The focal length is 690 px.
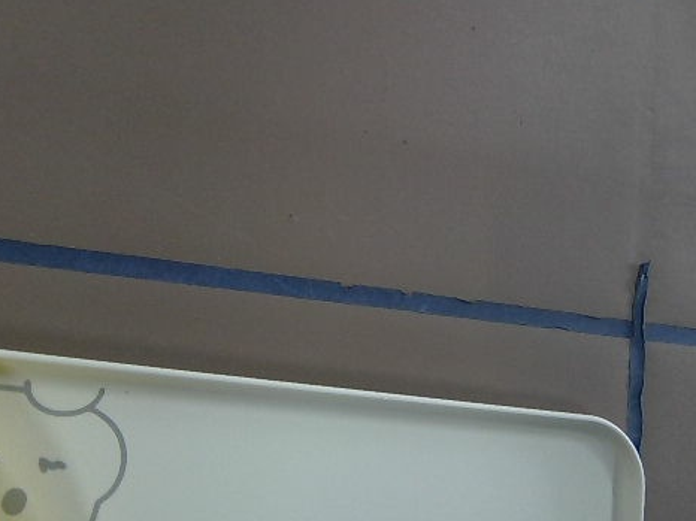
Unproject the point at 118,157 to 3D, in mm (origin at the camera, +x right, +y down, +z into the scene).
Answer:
(-103, -47, 322)

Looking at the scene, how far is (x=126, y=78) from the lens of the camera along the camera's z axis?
328 mm

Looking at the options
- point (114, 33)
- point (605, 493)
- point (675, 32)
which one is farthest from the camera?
point (675, 32)

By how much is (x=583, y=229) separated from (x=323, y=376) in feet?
0.54

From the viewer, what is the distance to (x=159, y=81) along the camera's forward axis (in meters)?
0.33

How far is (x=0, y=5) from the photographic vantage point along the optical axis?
0.32 m

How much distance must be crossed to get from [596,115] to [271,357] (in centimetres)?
22.5

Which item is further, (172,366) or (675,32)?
(675,32)

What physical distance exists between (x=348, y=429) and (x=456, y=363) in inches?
2.49

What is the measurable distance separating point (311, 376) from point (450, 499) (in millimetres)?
90

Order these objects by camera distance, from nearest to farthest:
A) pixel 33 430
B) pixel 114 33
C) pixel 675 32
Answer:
1. pixel 33 430
2. pixel 114 33
3. pixel 675 32

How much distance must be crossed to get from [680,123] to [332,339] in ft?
0.80

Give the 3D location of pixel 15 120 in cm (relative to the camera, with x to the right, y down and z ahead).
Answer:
(-14.5, -6.2, 31.4)

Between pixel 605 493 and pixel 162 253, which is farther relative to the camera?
pixel 605 493

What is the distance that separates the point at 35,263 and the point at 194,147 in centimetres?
8.6

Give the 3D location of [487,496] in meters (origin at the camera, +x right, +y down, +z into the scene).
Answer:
(0.069, 0.116, 0.339)

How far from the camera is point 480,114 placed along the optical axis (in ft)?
1.21

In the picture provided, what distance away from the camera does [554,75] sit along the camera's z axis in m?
0.38

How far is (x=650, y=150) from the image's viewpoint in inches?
15.37

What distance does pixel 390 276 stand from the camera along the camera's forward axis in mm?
345

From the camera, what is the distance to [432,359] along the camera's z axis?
344mm

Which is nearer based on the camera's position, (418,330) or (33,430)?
(33,430)

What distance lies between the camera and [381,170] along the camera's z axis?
1.152 ft
